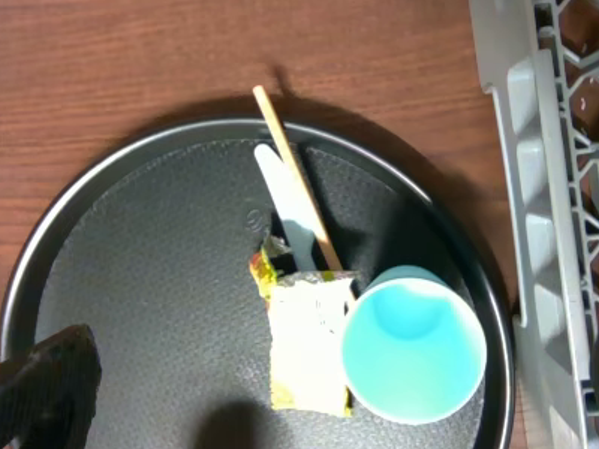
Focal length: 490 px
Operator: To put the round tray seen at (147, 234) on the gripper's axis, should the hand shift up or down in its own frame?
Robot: Down.
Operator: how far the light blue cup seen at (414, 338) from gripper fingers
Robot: 23.8 centimetres.
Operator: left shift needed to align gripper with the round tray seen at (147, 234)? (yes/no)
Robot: Yes.
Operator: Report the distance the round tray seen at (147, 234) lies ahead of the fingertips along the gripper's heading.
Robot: 23.2 centimetres.
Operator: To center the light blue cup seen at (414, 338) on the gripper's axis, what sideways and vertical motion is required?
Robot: Right by 4.4 centimetres and down by 15.3 centimetres.
